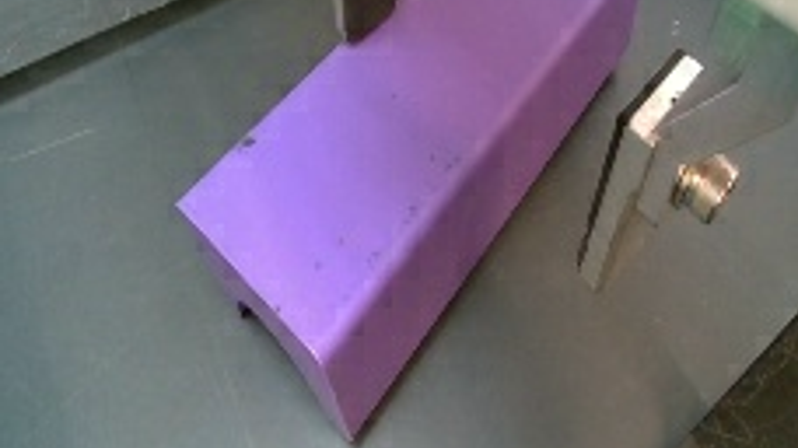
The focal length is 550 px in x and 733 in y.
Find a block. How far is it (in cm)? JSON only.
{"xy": [351, 218], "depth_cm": 13.8}
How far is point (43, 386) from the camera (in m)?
0.158
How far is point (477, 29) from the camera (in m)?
0.170
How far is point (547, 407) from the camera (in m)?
0.155
